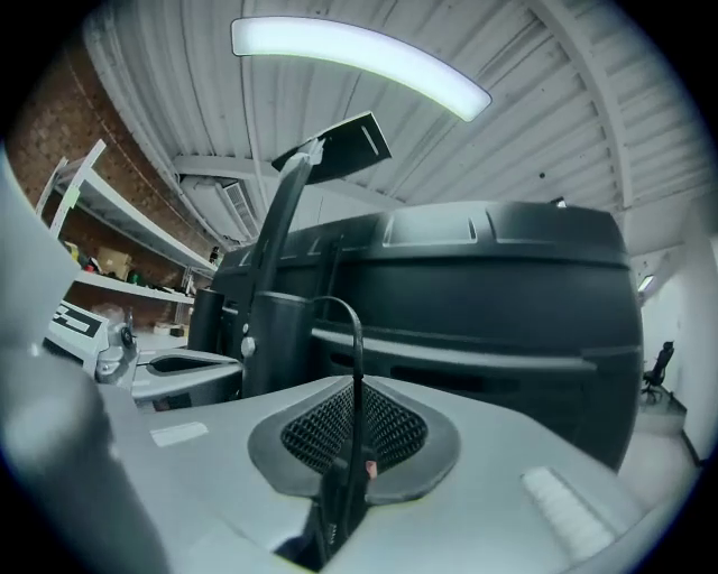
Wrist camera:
Comparing the surface at <226, 234> with the surface at <463, 164>, the object at greater depth is the surface at <226, 234>.
Depth comparison of the surface at <212, 361> and the surface at <434, 269>: the farther is the surface at <434, 269>.
Measured from the camera, the surface at <393, 233> is 27 centimetres away.
The depth of the surface at <498, 314> is 15 centimetres.
The distance between the lens and the surface at <334, 280> is 27 centimetres.
